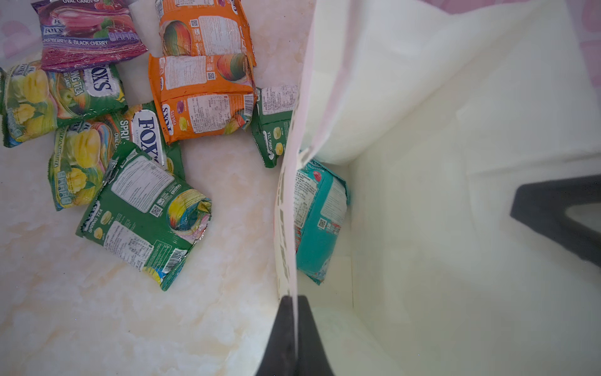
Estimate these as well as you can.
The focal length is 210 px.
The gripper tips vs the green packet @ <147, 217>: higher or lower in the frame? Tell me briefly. In the frame, the gripper tips appear lower than the green packet @ <147, 217>.
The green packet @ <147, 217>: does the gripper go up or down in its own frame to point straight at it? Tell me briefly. Move the gripper down.
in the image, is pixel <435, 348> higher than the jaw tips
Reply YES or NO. NO.
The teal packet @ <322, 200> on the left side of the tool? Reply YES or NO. NO
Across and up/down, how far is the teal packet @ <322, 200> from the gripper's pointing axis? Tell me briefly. You'd move 37 mm to the right and 47 mm down.
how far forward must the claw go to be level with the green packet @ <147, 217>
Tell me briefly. That'd be 165 mm.
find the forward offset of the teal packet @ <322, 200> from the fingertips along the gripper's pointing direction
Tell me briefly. Estimated 171 mm.
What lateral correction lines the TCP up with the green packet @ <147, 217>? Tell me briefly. Just about 190 mm to the left.
